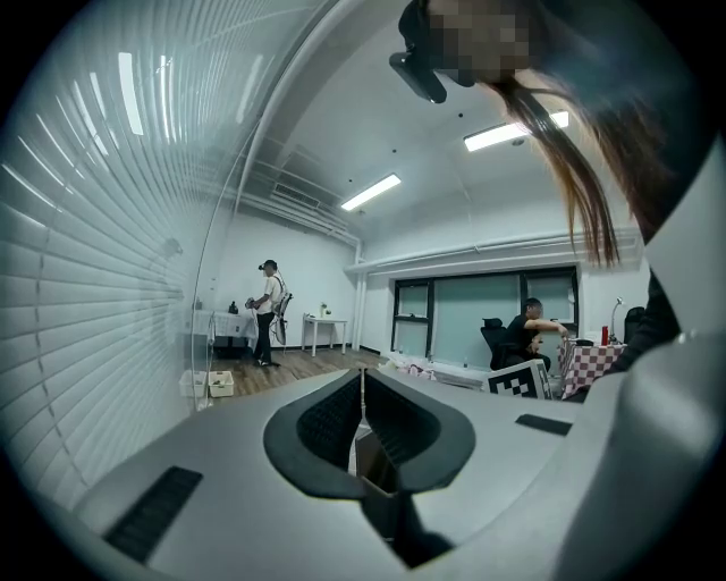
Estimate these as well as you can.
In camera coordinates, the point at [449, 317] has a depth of 3209mm.
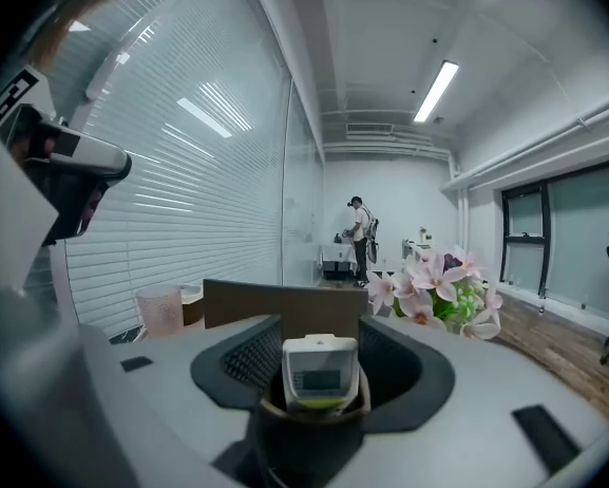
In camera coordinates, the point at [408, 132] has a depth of 2545mm.
